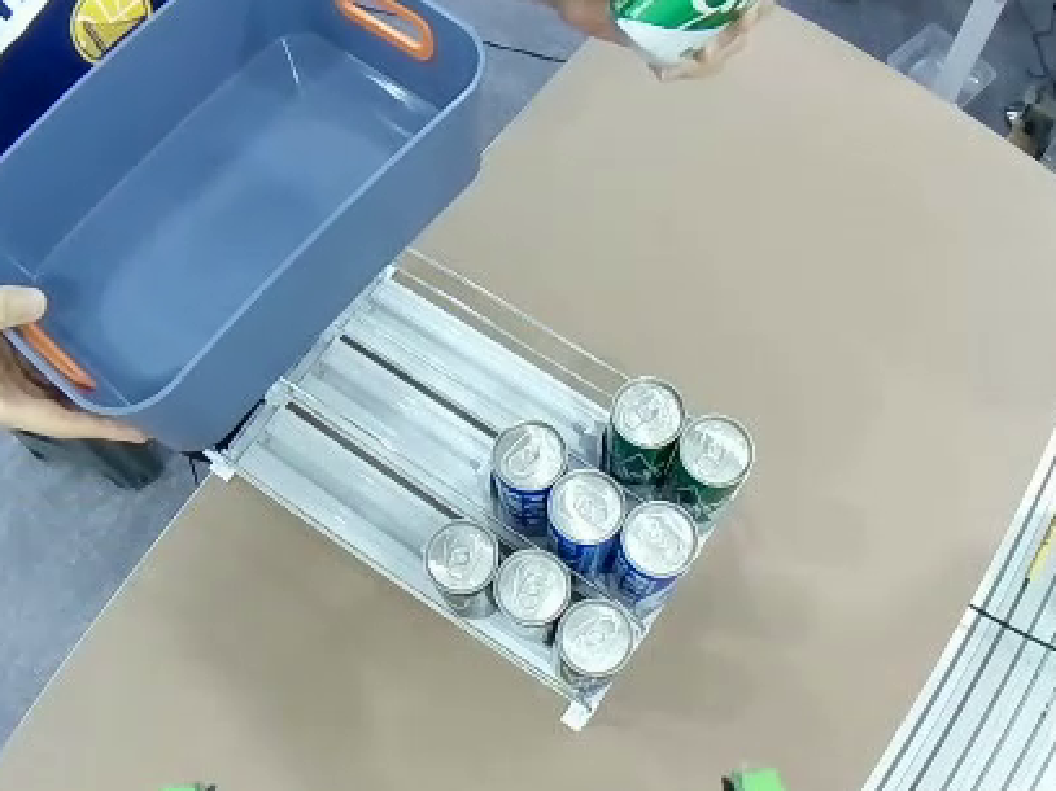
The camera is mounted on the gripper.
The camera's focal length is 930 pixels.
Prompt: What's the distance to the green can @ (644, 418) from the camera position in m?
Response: 0.624 meters

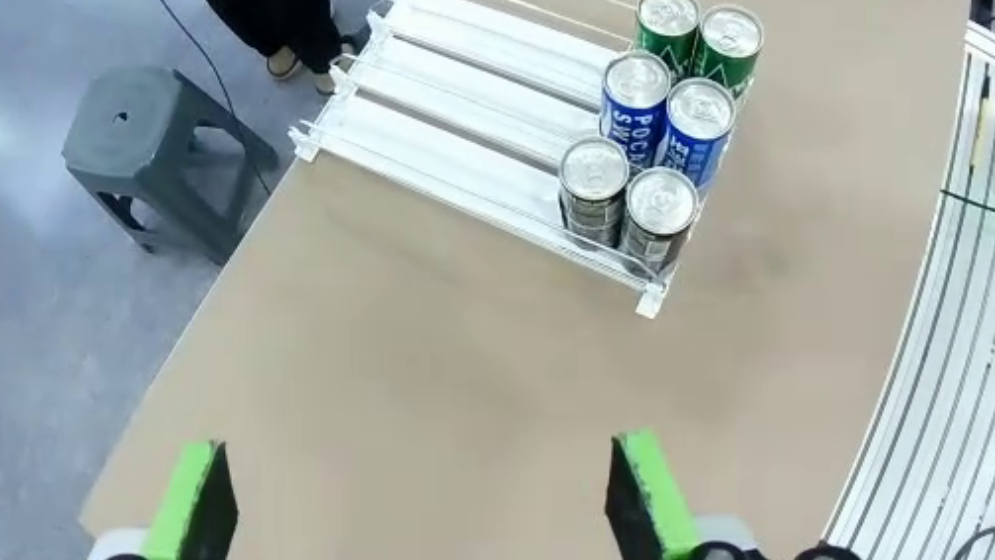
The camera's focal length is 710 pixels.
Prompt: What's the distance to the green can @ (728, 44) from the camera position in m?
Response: 0.504 meters

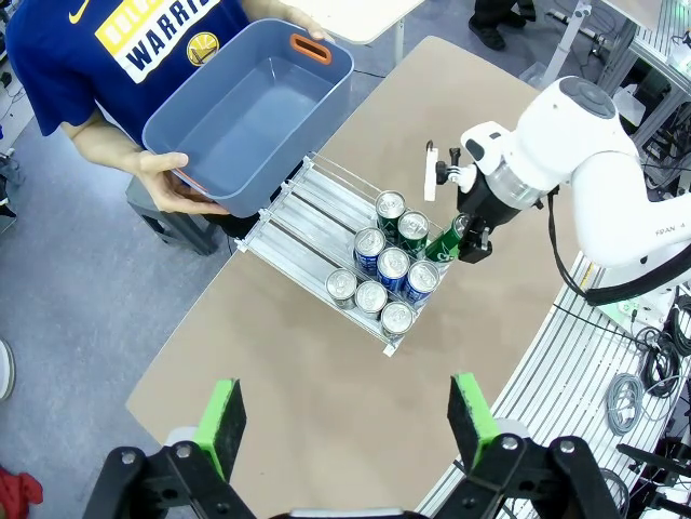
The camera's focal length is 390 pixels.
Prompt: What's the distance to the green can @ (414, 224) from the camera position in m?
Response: 0.625 meters

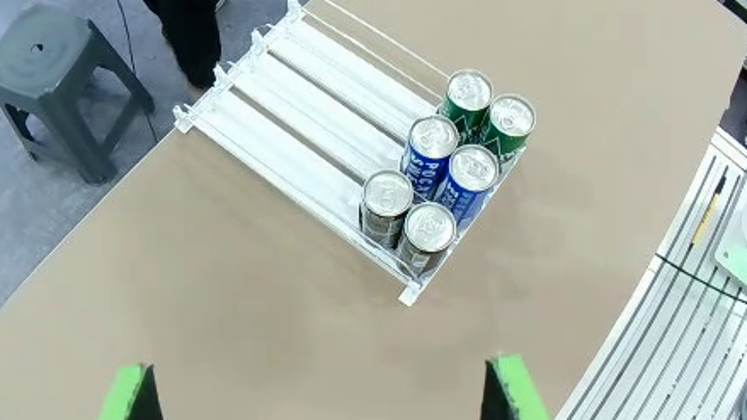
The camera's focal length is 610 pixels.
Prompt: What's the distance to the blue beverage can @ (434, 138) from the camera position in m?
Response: 0.618 meters

